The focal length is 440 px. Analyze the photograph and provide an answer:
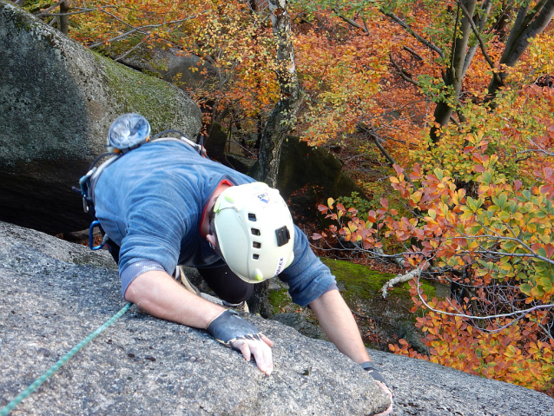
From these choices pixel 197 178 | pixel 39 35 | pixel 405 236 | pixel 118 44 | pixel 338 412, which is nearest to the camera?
pixel 338 412

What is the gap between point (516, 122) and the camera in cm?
661

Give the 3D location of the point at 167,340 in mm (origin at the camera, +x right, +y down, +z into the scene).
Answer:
(-555, 671, 2217)

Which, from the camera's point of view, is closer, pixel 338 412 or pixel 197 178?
pixel 338 412

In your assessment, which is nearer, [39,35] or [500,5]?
[39,35]

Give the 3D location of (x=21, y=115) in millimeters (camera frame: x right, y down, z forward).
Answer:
(-2880, -1047, 4941)

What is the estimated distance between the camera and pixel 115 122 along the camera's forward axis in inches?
132

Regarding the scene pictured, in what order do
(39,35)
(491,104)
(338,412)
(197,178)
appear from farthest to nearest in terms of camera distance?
(491,104) → (39,35) → (197,178) → (338,412)

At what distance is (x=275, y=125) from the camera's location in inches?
267

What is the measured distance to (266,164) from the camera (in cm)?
695

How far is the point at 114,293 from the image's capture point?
295 centimetres

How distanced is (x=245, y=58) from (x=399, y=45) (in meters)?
3.38

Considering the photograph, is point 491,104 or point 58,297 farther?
point 491,104

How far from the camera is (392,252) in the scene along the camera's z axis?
1052 centimetres

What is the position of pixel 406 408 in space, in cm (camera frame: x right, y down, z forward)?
(77, 119, 261)

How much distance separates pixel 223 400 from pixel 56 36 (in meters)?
4.66

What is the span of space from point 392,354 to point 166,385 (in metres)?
2.61

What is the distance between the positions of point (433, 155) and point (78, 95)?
578 centimetres

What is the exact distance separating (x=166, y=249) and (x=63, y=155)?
3.59 m

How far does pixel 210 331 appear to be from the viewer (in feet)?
7.45

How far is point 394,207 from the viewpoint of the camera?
9180 mm

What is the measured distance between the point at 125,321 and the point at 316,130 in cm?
650

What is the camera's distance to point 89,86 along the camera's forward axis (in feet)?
16.8
